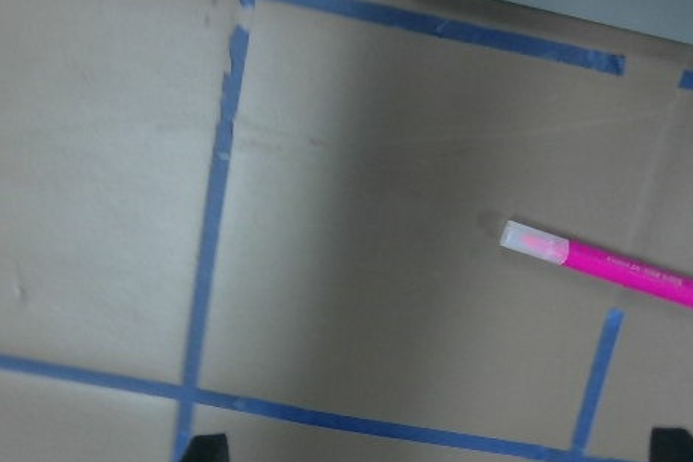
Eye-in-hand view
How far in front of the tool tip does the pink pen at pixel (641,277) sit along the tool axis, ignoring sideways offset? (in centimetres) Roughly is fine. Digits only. 23
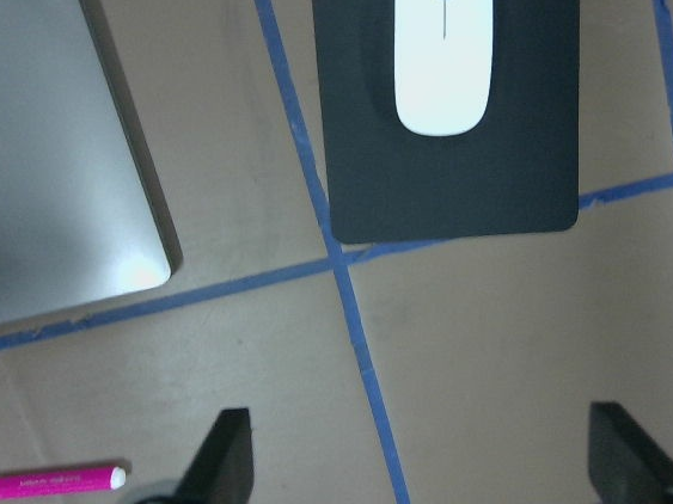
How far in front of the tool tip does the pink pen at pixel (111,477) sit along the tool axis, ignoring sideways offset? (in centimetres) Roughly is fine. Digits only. 23
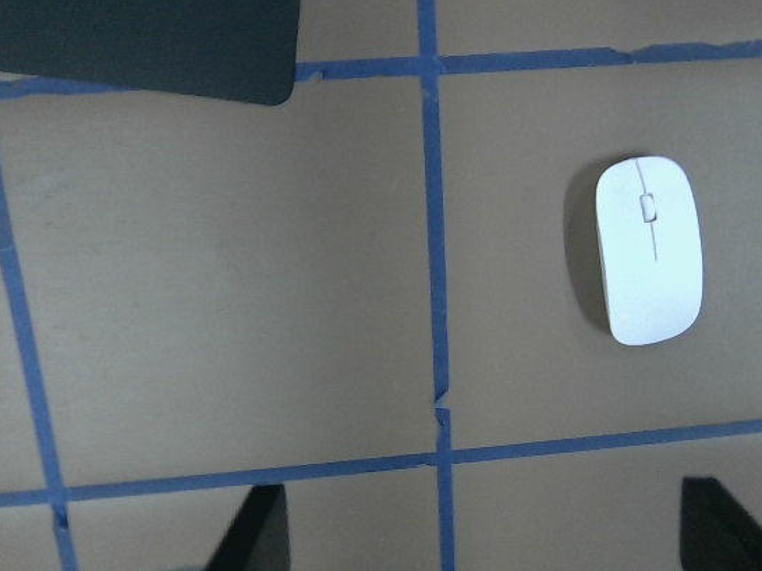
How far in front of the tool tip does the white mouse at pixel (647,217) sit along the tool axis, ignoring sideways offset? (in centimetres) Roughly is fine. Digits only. 21
